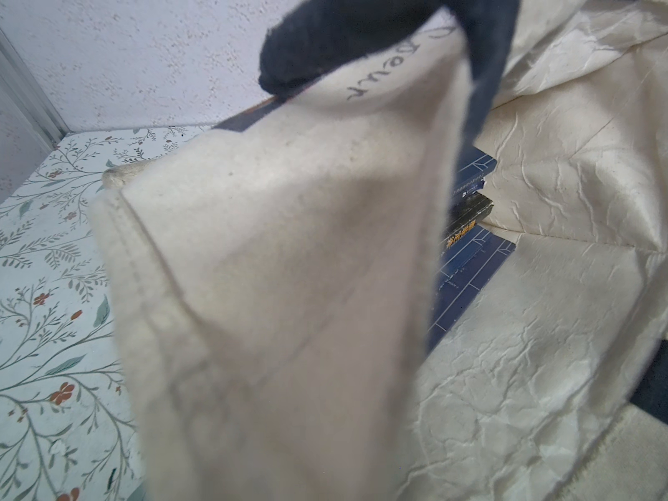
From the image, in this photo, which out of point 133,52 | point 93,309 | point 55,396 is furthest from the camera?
point 133,52

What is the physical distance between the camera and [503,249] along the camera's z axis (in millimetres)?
261

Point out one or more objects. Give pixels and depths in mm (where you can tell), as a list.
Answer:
- lifted canvas [272,282]
- books [471,260]: 253 mm

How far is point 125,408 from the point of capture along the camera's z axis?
207 mm

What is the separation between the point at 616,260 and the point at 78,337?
1.462 feet

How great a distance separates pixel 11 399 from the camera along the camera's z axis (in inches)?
8.27

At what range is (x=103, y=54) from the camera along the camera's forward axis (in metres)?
0.416

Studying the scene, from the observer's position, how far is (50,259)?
292 millimetres

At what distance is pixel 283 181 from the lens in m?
0.083

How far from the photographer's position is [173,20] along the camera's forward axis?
396 millimetres

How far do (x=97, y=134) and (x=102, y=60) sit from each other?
10.6 centimetres

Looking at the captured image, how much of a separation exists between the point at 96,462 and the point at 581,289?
0.371 metres

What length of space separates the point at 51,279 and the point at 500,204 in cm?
45.0

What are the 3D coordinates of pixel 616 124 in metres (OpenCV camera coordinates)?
(0.201, -0.084, 0.204)

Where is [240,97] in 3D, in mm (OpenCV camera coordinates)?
(-162, -246, 478)

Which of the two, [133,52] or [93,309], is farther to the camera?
[133,52]

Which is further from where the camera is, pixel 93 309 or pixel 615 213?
pixel 93 309

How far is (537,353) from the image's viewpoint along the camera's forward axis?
0.199m
